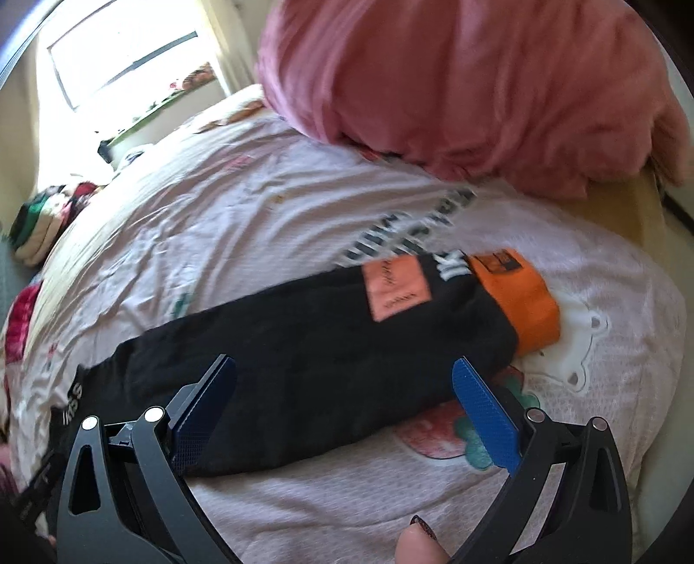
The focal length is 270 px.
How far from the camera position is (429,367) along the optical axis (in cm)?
14.1

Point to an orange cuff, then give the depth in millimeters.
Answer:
[515,299], 145 millimeters

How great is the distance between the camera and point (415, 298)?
17.3 cm

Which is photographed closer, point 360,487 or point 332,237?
point 360,487

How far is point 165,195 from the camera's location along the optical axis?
0.429m

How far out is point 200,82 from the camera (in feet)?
5.737

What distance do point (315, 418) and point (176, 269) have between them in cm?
25.2

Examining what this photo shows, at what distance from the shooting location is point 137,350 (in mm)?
216

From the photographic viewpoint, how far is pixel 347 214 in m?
0.252

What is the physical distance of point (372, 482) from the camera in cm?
11.5

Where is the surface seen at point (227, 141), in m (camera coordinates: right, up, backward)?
(-0.267, 0.327, -0.503)

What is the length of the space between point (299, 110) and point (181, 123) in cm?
258.1

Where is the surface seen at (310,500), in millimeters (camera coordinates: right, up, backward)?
(-18, -116, -108)

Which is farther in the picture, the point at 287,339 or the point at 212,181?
the point at 212,181

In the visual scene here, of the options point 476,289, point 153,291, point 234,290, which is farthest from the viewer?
point 153,291

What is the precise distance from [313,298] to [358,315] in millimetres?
38

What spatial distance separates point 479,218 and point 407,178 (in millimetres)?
88

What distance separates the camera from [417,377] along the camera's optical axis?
0.140 m

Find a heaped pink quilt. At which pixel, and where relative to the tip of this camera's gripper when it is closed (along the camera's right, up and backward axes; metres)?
(477, 87), offset (0.111, 0.203, -0.028)
